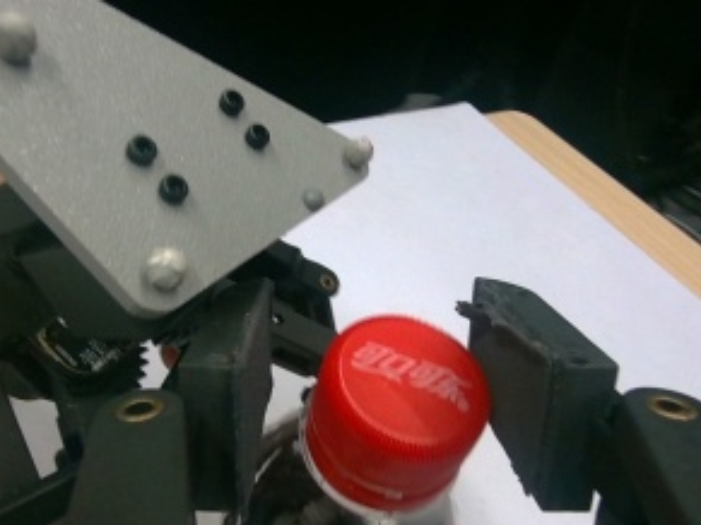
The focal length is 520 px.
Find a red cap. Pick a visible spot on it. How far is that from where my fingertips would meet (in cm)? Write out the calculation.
Where the fingertips would meet: at (365, 328), depth ≈ 11.2 cm
Red cap: at (398, 403), depth ≈ 9.9 cm
Ahead = object depth - fingertip depth = 9.9 - 11.2 = -1.3 cm
Right of the fingertips ≈ 0.5 cm
Down from the fingertips ≈ 1.3 cm
Straight-line distance = √(ahead² + right² + down²) = √((-1.3)² + 0.5² + 1.3²) = 1.9 cm
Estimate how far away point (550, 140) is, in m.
0.579
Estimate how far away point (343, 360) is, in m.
0.104
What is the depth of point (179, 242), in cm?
6.8
